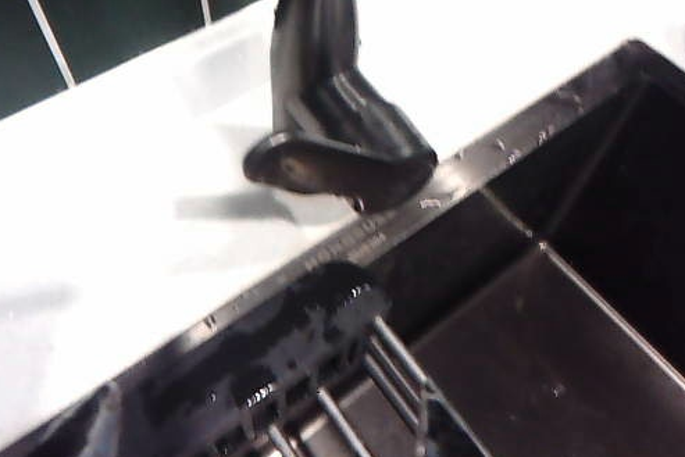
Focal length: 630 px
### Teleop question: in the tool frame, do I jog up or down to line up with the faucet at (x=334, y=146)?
down

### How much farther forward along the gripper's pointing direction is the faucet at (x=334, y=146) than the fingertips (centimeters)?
13.0

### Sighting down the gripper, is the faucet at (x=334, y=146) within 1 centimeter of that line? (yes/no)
no

